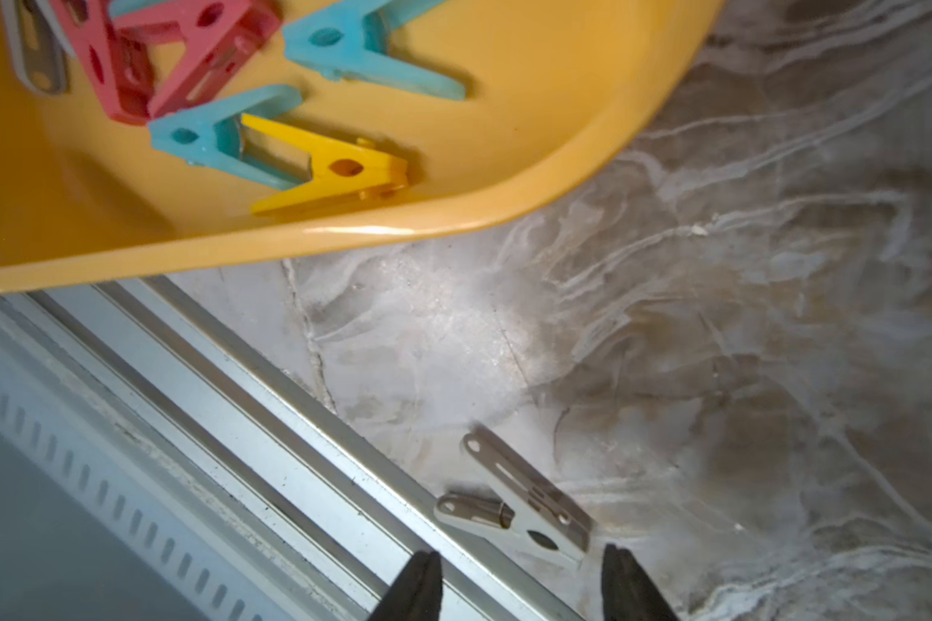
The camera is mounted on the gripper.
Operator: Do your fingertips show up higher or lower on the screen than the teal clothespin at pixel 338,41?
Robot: The fingertips are lower in the picture.
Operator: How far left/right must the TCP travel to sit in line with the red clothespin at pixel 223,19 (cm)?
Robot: About 9.3 centimetres left, I think.
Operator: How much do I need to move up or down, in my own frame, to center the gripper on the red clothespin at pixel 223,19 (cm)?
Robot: Shift 11.3 centimetres up to line up.
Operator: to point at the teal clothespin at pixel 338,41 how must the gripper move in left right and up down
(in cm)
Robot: Shift it 5.6 centimetres left and 10.6 centimetres up.
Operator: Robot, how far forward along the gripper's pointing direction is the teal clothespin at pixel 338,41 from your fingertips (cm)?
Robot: Something like 8.1 centimetres.
